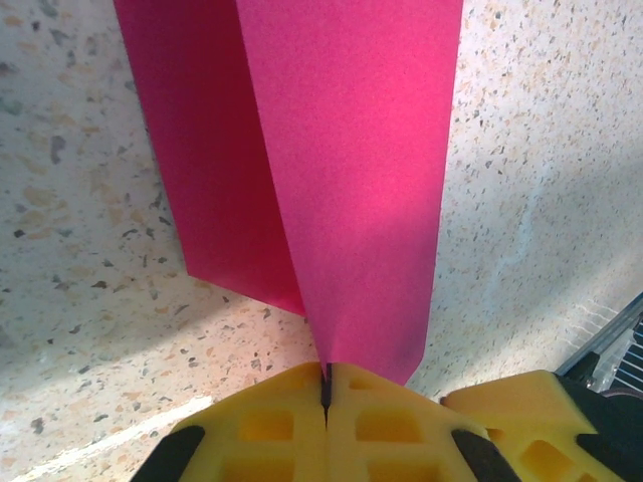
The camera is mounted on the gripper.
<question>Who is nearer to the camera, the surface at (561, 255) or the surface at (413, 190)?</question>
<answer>The closer one is the surface at (413, 190).</answer>
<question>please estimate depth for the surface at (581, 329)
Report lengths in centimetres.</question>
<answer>That's 38.3 centimetres.</answer>
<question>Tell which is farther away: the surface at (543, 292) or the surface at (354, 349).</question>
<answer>The surface at (543, 292) is farther.</answer>
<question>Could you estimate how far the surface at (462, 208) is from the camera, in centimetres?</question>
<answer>It's roughly 16.1 centimetres from the lens.</answer>
